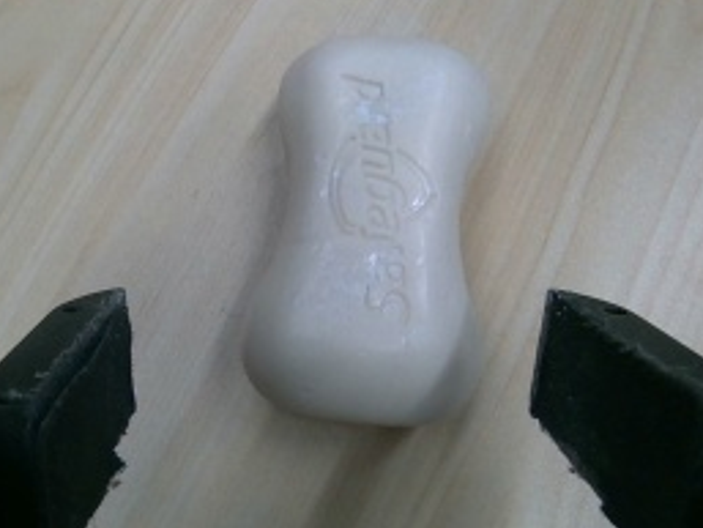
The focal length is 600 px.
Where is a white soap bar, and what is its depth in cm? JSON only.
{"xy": [359, 337], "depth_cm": 11.8}
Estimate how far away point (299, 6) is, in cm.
17.9
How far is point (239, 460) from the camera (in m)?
0.144
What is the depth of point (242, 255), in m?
0.159
